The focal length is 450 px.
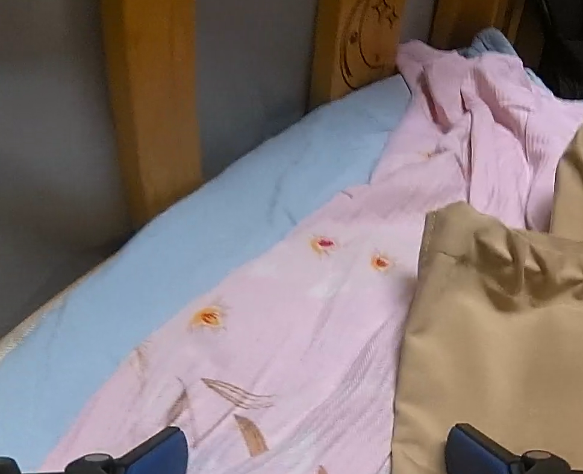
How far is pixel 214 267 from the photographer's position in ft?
0.729

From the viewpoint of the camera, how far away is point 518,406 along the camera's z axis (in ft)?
0.473

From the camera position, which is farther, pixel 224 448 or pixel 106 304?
pixel 106 304

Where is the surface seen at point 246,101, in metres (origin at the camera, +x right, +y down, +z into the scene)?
(-0.033, -0.098, 0.311)

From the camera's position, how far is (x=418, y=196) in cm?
27.1

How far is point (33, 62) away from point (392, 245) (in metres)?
0.209

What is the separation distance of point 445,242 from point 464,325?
3.8 cm

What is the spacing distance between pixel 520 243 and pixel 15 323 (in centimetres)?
26.6

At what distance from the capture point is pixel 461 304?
176mm

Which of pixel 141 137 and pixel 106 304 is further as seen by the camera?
pixel 141 137

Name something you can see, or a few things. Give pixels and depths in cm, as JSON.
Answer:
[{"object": "pink quilt", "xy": [287, 341], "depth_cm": 18.6}, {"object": "light blue sheet", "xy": [119, 292], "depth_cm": 20.7}, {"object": "large tan garment", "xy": [582, 364], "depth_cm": 14.7}]

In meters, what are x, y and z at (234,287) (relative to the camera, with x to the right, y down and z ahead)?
(-0.027, 0.024, 0.210)

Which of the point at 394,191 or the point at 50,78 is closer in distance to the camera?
the point at 50,78

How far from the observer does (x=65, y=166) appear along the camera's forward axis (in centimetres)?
21.9

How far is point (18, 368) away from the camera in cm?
17.2

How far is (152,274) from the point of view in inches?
8.56

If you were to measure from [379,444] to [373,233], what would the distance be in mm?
132

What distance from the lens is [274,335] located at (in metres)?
0.188
